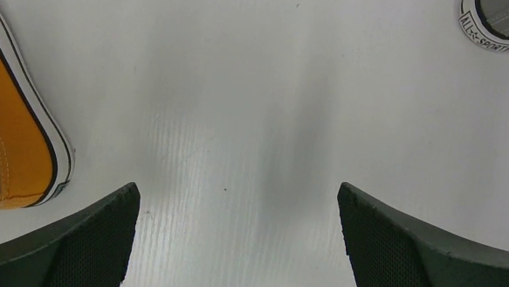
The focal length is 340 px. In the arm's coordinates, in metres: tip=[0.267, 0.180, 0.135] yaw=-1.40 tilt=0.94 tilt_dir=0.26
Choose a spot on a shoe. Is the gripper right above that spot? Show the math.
Shoe: at (34, 155)
Going straight down, the gripper lands at: (256, 180)
Gap right in the picture ~ -0.164 m
Gap up in the picture ~ 0.020 m
Picture right, in the arm's axes = (cos(yaw), sin(yaw)) = (cos(-1.40), sin(-1.40)) = (0.170, -0.985)
Picture up, in the arm's axes = (-sin(yaw), cos(yaw)) = (0.985, 0.170)
Move = gap right * picture right + gap up * picture up = -0.164 * (0.170, -0.985) + 0.020 * (0.985, 0.170) = (-0.008, 0.165) m
Target = tip + move = (0.267, 0.180) + (-0.008, 0.165) = (0.259, 0.345) m
Length of the move = sqrt((-0.008)**2 + 0.165**2) = 0.165 m
Lined up (within 0.02 m)? 0.165 >= 0.02, so no
